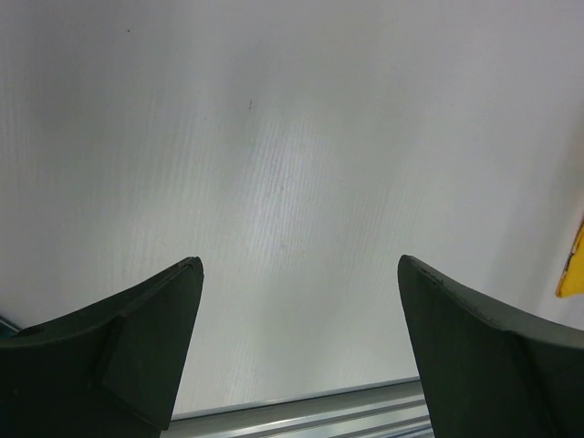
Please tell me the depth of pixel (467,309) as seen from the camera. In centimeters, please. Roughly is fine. 9 cm
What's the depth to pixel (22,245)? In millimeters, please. 225 mm
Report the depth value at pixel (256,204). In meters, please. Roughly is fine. 0.28 m
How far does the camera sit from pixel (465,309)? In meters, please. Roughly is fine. 0.09 m
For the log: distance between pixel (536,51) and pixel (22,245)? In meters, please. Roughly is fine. 0.46 m
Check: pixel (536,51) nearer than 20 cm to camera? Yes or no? No
